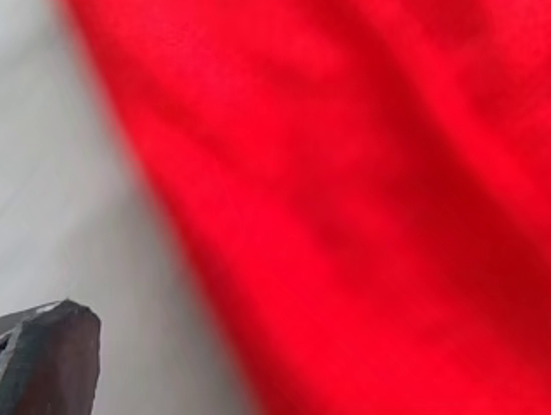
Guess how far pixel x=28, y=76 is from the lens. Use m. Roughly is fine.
~0.15 metres
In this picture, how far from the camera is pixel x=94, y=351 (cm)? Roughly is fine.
~10 centimetres
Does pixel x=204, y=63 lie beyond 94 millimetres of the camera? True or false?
true
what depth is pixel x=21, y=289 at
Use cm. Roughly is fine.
~13 centimetres
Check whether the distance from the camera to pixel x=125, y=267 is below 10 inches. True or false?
true
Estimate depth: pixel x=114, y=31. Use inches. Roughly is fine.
~6 inches
